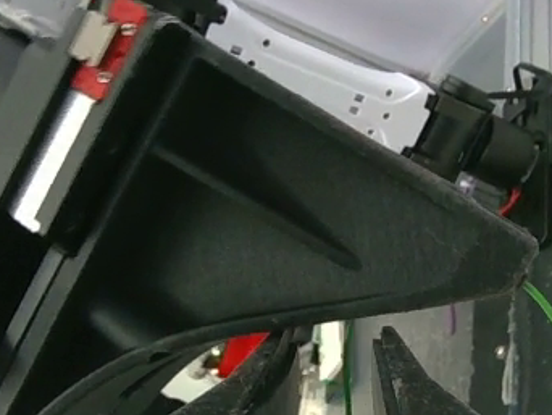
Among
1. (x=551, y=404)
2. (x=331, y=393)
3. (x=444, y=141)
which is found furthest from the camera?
(x=331, y=393)

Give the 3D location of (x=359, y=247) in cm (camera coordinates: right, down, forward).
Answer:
(1.7, 0.8, 12.8)

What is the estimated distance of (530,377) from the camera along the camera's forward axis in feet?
1.624

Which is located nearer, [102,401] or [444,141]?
[102,401]

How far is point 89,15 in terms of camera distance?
4.91 inches

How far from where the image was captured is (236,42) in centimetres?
44.9

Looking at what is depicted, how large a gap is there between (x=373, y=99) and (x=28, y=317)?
0.393 metres

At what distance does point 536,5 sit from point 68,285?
69.7 centimetres

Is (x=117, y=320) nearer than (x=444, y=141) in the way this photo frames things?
Yes

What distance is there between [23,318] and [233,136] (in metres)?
0.059

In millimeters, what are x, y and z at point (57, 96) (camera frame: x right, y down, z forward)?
(-41, -21, 128)

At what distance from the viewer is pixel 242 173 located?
0.435 feet

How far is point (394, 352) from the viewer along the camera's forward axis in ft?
0.379

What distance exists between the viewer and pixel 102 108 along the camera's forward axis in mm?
125

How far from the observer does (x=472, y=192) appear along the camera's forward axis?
59.8 centimetres

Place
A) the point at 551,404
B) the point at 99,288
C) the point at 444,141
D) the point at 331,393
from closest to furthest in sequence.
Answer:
the point at 99,288
the point at 551,404
the point at 444,141
the point at 331,393

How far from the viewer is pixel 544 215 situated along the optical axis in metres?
0.543

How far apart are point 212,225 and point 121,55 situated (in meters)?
0.037

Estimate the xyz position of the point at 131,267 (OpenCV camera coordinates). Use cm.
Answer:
(-3.1, 1.3, 14.2)

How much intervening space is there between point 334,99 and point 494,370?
0.911 ft

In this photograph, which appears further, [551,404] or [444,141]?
[444,141]

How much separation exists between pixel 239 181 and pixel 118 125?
2.5 centimetres

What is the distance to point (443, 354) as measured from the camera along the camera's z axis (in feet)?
2.092
